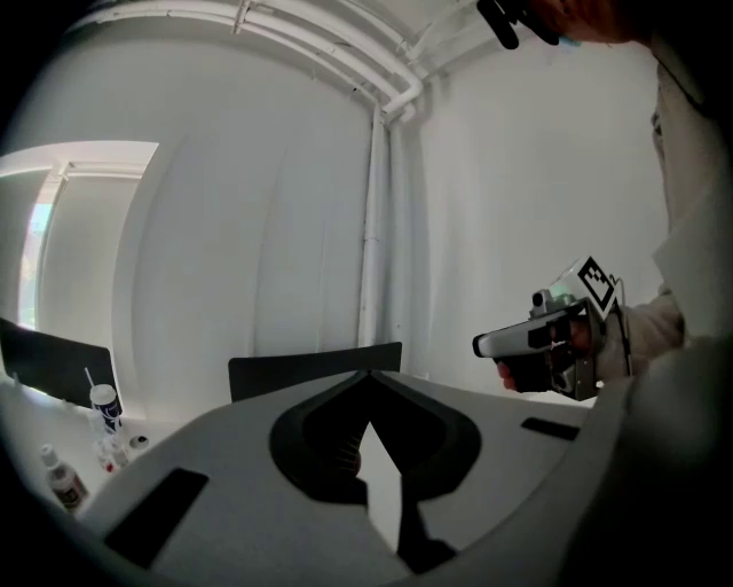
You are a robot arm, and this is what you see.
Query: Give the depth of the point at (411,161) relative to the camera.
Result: ~126.1 cm
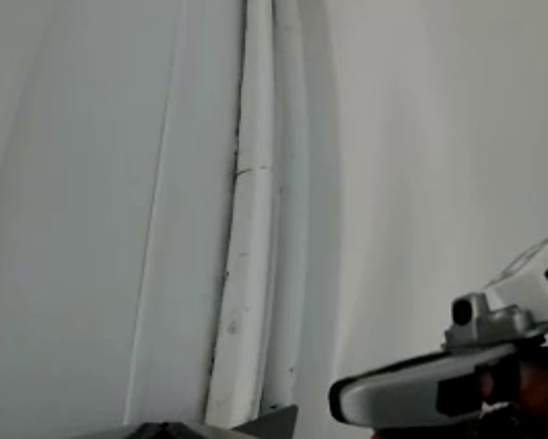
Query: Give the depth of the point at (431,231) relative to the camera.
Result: ~103.1 cm
